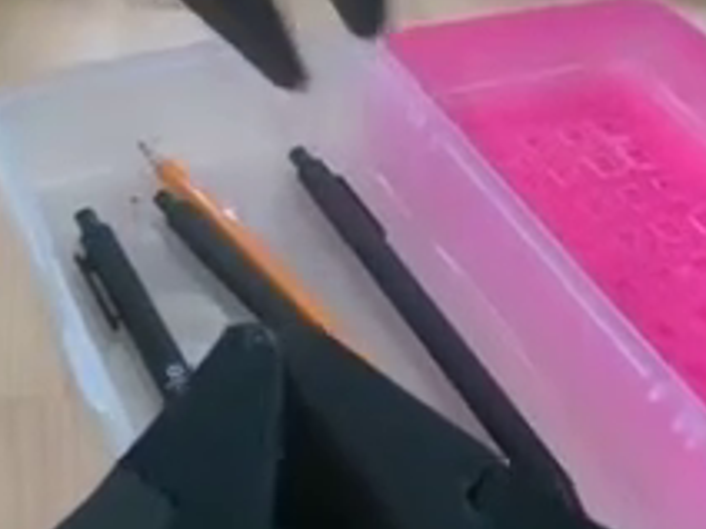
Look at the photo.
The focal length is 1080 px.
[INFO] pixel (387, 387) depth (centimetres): 9.0
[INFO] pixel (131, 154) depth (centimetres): 33.8
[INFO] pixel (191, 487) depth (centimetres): 7.0
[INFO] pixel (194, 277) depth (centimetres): 31.7
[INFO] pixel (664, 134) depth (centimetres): 42.1
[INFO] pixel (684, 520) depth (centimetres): 28.3
